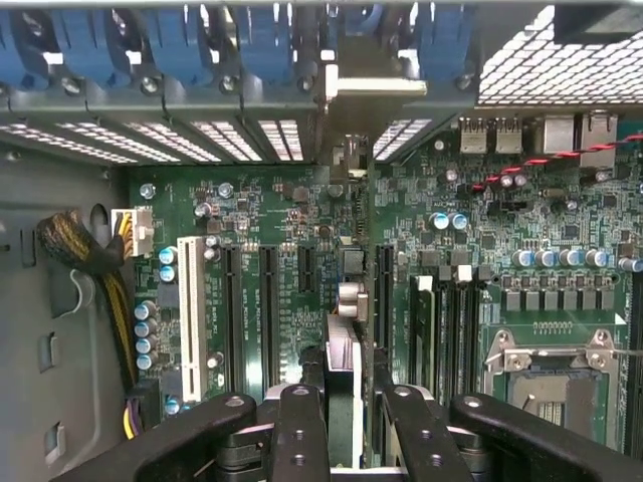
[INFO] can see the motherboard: yes
